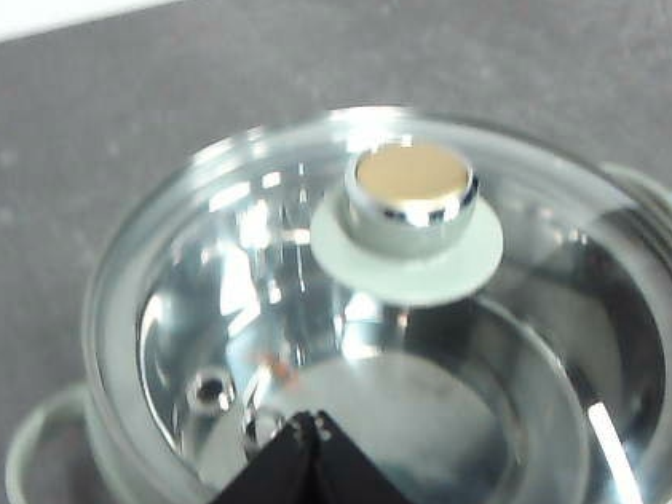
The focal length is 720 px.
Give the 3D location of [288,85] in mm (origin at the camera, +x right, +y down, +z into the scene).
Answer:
(-43, -147, 648)

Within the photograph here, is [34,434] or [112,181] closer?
[34,434]

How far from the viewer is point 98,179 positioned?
1.814ft

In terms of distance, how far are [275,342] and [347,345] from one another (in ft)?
0.157

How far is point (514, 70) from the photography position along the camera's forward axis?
664 millimetres

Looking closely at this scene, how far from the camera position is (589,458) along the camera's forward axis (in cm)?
31.2

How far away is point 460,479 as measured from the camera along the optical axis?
1.163ft

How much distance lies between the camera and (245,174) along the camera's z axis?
1.129 feet

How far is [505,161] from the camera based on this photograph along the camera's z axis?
1.165 feet

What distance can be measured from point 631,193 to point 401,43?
1.361 ft

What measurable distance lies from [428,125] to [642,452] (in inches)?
7.15

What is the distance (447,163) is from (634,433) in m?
0.129

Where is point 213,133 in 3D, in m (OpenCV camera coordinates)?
(-0.101, -0.097, 0.596)

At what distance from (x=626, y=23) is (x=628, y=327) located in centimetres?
51.0

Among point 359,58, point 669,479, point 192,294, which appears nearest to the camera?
point 669,479

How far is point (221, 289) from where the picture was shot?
33.8cm

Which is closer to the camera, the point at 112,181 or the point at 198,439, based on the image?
the point at 198,439

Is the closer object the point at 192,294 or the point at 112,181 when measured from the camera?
the point at 192,294

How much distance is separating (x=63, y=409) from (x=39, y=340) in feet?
0.637

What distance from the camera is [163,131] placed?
598mm

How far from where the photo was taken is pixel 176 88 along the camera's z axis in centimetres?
64.4

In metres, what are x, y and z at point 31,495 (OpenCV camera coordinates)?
(-0.158, 0.126, 0.366)

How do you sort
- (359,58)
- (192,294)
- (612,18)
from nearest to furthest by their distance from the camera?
(192,294) → (359,58) → (612,18)
